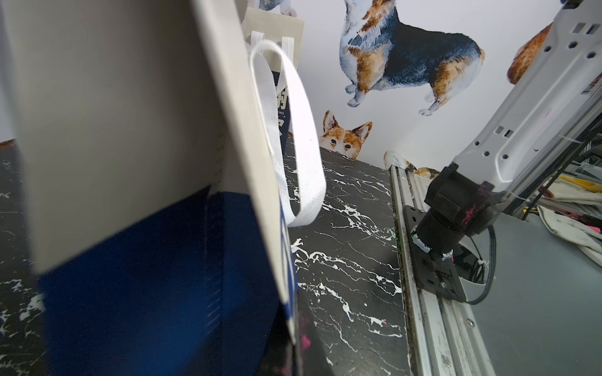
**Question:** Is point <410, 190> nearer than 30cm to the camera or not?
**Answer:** no

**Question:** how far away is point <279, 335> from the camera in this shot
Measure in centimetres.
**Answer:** 6.8cm.

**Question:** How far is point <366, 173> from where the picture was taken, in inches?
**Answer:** I'd estimate 23.0in.

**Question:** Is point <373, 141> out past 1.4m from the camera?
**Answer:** no

